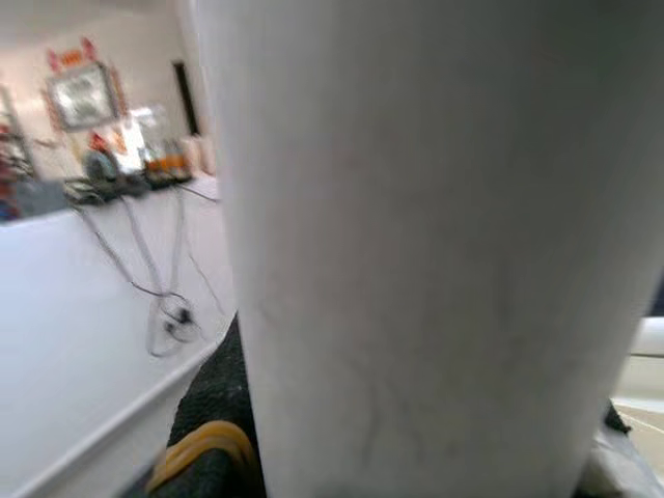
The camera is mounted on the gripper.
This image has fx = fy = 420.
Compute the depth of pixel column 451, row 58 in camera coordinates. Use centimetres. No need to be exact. approx. 4 cm
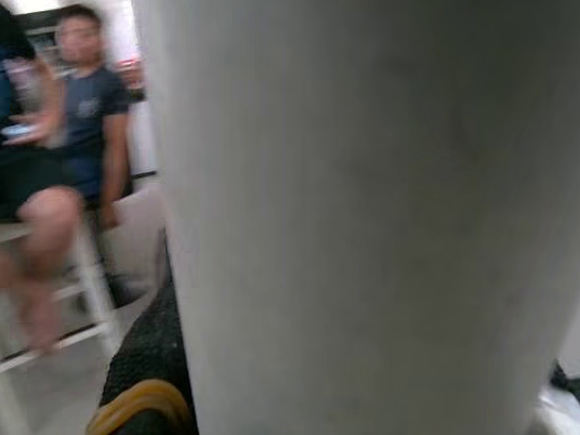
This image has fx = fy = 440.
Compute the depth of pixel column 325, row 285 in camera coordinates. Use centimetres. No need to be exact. approx. 5 cm
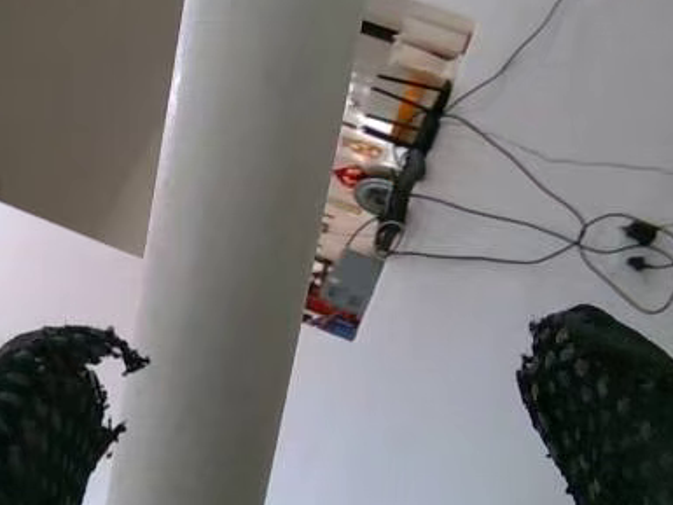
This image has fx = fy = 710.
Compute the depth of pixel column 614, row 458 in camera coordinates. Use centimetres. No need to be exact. approx. 8 cm
